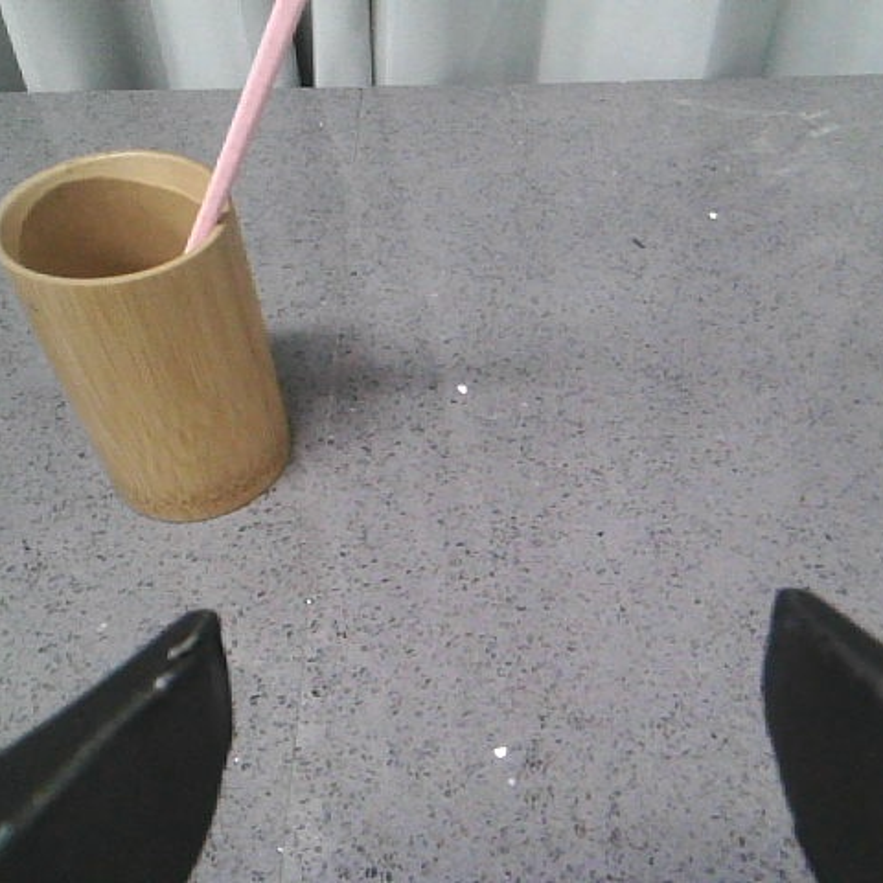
Q: I'm the arm. In my wrist camera, how far is the pale pink chopstick above or below where I'm pointing in cm? Leave out the unit. Use signs: + is up.
A: 5.5
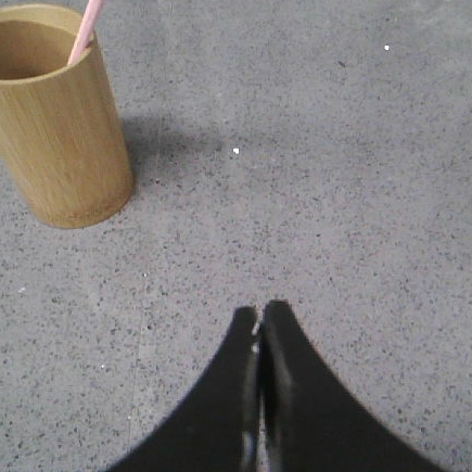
Q: I'm the arm. In my wrist camera, how far is the bamboo cylinder above or below where I'm pointing in cm? Leave out the unit. Use signs: + is up.
A: 1.2
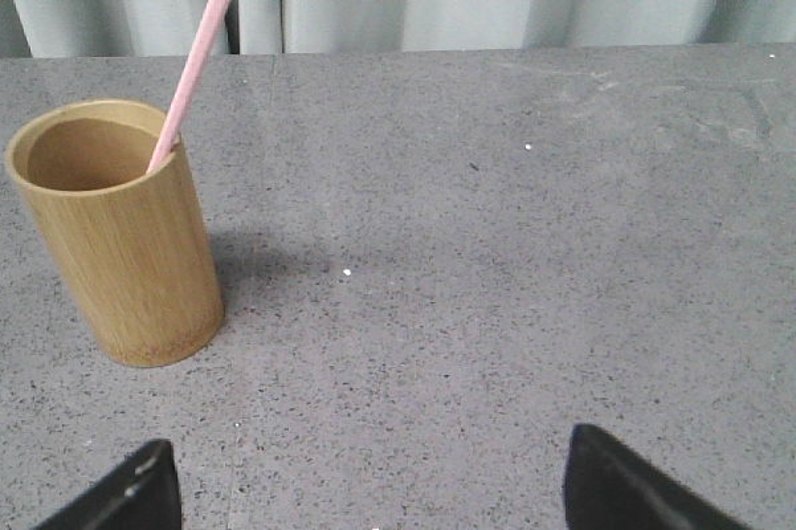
Q: I'm the arm. In my wrist camera, how far is the pale pink chopstick above or below where I'm pointing in cm? Leave out the unit. Use signs: + is up.
A: 8.0
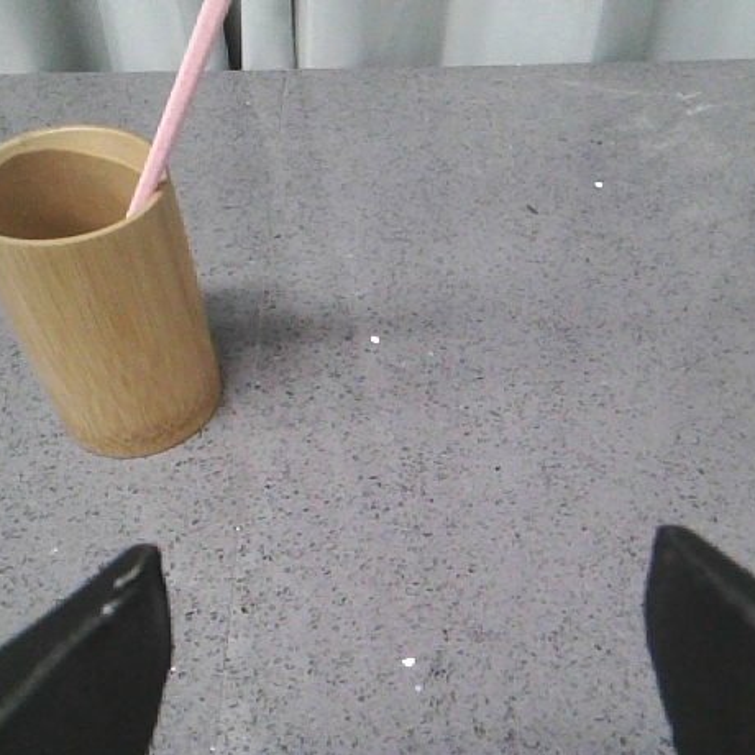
Q: I'm the arm. In my wrist camera, how far is the pale pink chopstick above or below where I'm pointing in cm? Leave out the unit. Count up as positive.
A: 6.5
